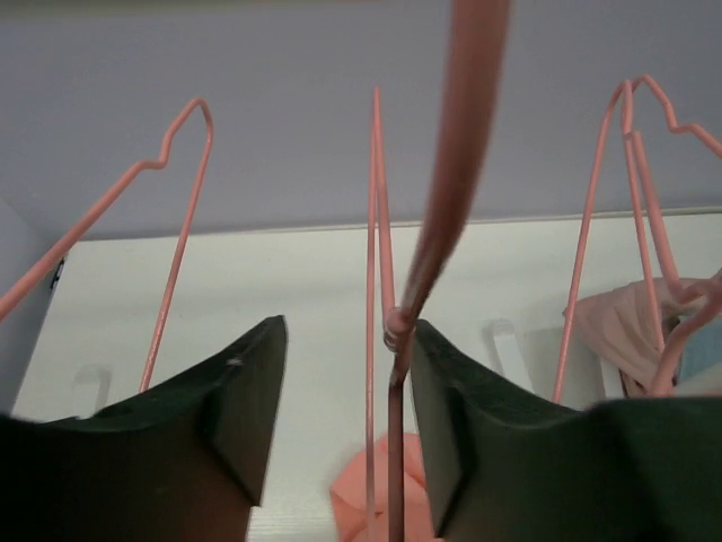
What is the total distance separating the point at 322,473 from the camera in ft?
1.623

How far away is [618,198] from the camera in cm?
69.2

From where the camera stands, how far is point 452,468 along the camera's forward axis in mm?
78

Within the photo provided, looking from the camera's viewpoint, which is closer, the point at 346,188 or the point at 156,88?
the point at 156,88

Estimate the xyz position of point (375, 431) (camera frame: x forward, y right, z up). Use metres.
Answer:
(0.520, 0.013, -0.182)

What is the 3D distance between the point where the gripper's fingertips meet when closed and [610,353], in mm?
401

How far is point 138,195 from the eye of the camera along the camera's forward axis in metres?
0.606

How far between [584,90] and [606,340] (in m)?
0.294

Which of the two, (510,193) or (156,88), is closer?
(156,88)

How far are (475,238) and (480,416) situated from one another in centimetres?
63.7

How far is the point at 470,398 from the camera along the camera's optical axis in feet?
0.261

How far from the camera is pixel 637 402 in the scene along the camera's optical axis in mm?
33

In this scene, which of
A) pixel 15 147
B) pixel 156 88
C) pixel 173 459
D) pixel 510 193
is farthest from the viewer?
pixel 510 193

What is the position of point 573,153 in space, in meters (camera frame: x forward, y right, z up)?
(0.603, 0.288, 0.171)

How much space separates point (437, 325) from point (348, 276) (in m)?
0.145

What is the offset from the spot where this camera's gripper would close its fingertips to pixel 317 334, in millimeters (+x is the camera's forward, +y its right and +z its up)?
(439, -56, -60)

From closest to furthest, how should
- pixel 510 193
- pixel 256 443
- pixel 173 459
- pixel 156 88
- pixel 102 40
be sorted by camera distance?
1. pixel 173 459
2. pixel 256 443
3. pixel 102 40
4. pixel 156 88
5. pixel 510 193

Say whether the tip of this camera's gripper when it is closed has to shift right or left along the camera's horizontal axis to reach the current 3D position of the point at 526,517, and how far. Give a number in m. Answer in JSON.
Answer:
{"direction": "right", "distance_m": 0.025}

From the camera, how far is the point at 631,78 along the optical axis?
1.674 ft

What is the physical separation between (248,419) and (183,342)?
0.526 m

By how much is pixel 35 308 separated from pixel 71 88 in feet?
1.074

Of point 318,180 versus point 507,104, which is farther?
point 318,180

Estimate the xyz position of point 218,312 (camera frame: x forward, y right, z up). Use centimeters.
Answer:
(60.4, -20.0, -4.8)

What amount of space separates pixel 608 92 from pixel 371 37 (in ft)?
0.973

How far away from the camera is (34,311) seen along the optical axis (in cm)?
61.7

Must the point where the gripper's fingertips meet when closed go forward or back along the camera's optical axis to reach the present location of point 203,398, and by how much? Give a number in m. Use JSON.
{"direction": "back", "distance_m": 0.069}

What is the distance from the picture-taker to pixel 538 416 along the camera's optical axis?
6.8cm
